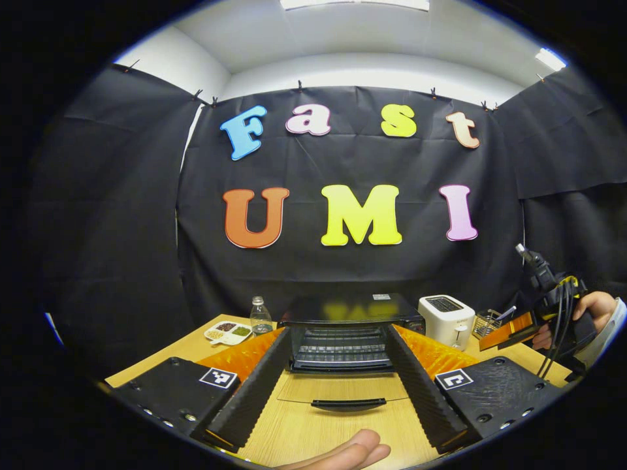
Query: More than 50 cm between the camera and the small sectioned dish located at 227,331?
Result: yes
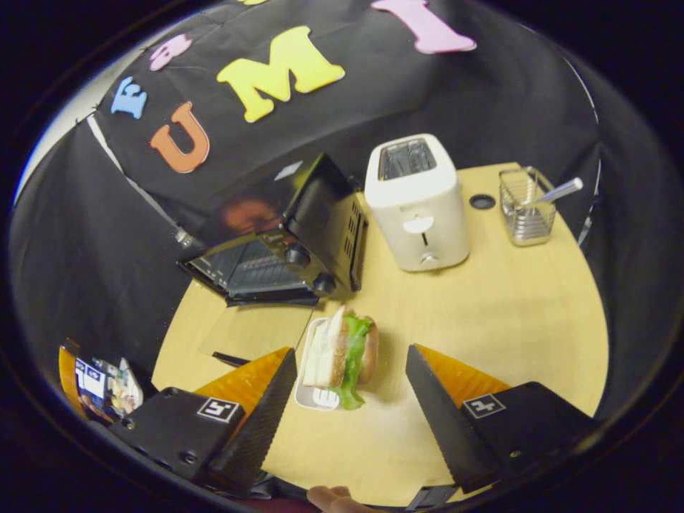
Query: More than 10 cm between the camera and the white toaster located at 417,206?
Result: yes
